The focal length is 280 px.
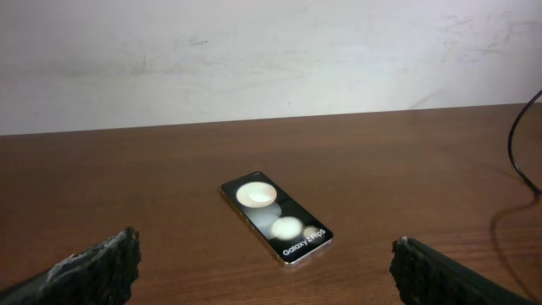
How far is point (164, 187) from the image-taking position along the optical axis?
40.9 centimetres

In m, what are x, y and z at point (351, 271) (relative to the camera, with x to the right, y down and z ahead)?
(0.083, 0.122, 0.282)

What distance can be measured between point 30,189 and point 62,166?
0.064 metres

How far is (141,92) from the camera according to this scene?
0.567 meters

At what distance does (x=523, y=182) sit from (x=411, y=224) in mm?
224

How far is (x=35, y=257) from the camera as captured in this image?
30.0 centimetres

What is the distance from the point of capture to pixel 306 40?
0.562 meters

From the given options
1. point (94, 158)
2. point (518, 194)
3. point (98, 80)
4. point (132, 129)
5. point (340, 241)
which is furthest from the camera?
point (132, 129)

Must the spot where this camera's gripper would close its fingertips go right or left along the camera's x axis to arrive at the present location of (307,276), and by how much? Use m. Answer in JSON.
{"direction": "right", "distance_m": 0.038}

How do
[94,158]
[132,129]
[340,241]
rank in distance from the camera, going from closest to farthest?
[340,241], [94,158], [132,129]

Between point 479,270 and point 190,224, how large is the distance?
0.326 meters

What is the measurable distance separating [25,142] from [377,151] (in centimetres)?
68.0

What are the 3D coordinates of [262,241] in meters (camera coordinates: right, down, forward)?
(-0.010, 0.102, 0.318)

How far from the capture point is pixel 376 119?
62.5cm

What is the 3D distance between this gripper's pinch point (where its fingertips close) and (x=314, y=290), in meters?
0.201

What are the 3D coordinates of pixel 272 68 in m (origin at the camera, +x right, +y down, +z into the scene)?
(0.002, -0.179, 0.580)

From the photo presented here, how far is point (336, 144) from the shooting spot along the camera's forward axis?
1.711 ft

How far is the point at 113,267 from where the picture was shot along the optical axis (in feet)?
0.263

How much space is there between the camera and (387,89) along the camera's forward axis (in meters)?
0.638

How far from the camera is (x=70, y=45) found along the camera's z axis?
50.8 cm

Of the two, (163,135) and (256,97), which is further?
(256,97)

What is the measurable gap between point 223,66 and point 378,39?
1.090 ft

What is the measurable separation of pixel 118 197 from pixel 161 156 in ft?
0.382

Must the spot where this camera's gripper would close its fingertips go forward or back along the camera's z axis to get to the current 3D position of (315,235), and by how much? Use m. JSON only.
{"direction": "forward", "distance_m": 0.222}

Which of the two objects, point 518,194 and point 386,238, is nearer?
point 386,238

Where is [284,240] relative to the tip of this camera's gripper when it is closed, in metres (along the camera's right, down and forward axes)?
(0.016, 0.065, 0.216)

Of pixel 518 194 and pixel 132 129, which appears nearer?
pixel 518 194
